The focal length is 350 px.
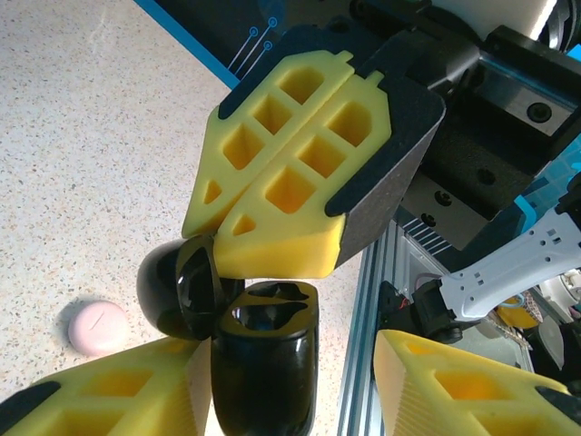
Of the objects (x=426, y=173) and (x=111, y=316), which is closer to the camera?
(x=426, y=173)

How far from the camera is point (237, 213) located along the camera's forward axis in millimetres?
89

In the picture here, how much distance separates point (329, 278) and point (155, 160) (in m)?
0.321

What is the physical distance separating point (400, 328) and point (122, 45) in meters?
0.638

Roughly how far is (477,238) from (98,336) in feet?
2.512

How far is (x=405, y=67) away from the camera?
0.089 meters

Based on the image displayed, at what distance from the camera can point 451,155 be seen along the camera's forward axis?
0.115 m

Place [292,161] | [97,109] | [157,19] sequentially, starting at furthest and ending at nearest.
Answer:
[157,19] → [97,109] → [292,161]

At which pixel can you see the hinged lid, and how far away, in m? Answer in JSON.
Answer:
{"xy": [177, 291], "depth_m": 0.066}

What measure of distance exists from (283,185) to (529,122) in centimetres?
7.1

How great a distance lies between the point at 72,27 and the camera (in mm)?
508

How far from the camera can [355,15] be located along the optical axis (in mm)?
108

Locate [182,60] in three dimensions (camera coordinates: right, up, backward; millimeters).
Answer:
(-197, 285, -638)

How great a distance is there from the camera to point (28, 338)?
295 mm

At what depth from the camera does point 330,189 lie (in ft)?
0.279

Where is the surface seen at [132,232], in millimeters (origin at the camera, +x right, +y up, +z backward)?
(-182, -18, -404)

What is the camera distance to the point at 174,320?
68 mm

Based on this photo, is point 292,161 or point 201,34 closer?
point 292,161
